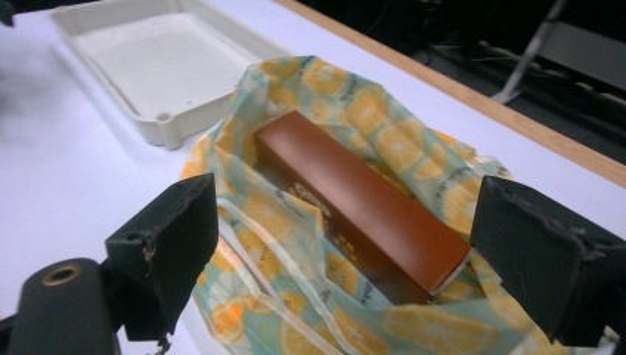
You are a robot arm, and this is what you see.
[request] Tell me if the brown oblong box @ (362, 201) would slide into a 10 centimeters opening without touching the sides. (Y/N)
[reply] Y
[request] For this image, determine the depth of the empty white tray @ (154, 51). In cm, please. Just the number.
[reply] 46.5
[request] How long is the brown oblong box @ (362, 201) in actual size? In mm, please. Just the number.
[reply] 181
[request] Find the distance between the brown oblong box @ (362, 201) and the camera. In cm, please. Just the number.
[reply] 23.4
